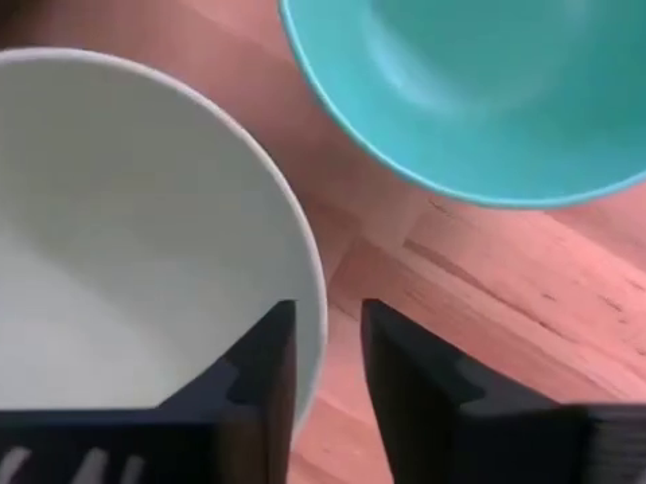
From where this photo was taken, how far away is point (549,451) in mm?
42
Let me know the depth of the teal bowl at pixel (513,94). [mm]
194
Compute the depth of point (331,408) in camera coordinates. [mm]
230
which is nearer, point (51,209) or point (431,252)
point (51,209)
Need depth of point (65,187) from the camera. [mm]
161
What's the depth to point (316,78) in mm?
130
